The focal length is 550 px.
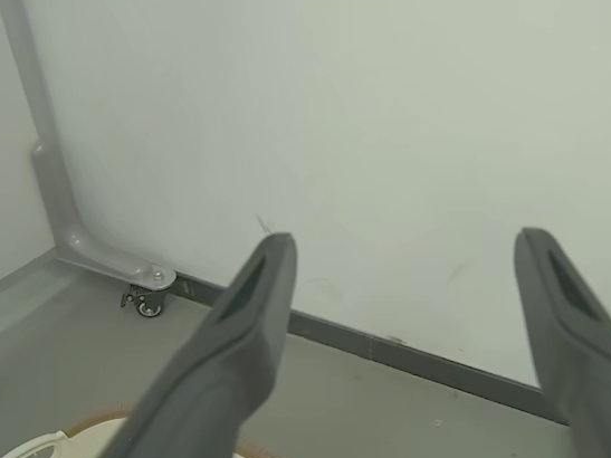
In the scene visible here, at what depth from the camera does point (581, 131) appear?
1.491ft

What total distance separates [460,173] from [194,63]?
31.9 centimetres

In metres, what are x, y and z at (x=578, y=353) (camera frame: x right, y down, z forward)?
(0.040, 0.019, 0.078)

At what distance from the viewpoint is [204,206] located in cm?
74.4

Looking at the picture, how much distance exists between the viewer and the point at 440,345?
0.67 meters

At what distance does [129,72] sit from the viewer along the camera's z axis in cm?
68.7

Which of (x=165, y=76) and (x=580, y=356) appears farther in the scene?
(x=165, y=76)

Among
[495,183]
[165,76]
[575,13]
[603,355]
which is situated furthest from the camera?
[165,76]

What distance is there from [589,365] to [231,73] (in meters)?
0.58

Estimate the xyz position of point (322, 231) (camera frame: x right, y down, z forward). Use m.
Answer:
(0.021, 0.004, 0.667)

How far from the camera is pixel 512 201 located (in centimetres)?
52.2

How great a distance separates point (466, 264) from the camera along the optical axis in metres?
0.59

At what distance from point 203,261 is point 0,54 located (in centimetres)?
35.7

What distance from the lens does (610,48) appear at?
1.348 ft

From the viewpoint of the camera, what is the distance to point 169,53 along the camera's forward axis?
2.106 ft

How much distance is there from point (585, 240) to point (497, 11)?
0.23 m

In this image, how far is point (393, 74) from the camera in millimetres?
518

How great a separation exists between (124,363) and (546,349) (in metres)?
0.74

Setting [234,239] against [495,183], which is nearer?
[495,183]

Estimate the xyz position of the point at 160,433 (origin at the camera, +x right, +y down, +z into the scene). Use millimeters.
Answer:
(-17, 25, 70)

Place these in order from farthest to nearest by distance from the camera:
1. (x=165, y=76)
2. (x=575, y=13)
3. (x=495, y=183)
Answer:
(x=165, y=76), (x=495, y=183), (x=575, y=13)

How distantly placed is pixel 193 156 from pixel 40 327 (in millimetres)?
341

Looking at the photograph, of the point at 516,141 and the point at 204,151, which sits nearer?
the point at 516,141
